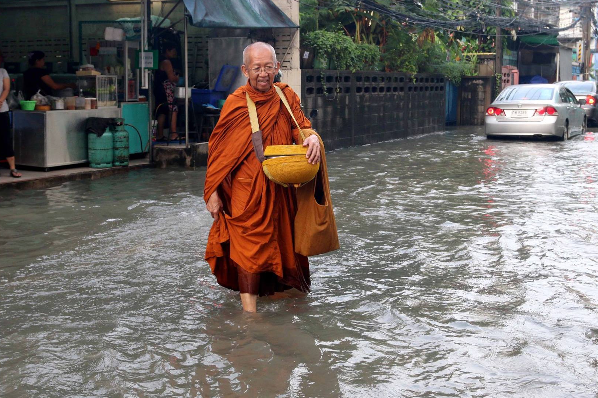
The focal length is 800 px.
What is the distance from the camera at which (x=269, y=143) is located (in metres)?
5.24

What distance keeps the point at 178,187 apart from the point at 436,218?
12.7ft

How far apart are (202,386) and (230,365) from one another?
1.05ft

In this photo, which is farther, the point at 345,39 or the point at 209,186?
the point at 345,39

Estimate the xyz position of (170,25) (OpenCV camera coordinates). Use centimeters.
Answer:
(-217, -292, 1343)

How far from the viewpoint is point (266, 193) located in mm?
5231

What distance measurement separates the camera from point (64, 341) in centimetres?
465

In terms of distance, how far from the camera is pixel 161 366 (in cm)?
431

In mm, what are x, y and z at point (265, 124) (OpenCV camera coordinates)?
(-219, -491, 5267)

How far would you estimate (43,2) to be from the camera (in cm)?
1659

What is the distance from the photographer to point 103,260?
673 centimetres

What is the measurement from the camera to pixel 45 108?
1151 centimetres

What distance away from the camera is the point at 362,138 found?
1877 cm

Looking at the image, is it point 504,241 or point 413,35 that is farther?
point 413,35

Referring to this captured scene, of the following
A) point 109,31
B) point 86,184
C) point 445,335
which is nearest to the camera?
point 445,335

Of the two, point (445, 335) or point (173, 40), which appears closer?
point (445, 335)

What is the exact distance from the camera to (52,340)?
4.67 m

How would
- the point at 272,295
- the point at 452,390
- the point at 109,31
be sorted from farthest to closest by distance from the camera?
the point at 109,31, the point at 272,295, the point at 452,390

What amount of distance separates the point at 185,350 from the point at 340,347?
0.90 m

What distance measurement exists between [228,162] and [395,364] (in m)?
1.75

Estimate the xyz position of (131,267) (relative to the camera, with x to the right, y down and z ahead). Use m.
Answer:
(-1.37, 0.56, 6.51)

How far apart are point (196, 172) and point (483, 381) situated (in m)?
9.24

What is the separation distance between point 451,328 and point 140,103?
9559 millimetres
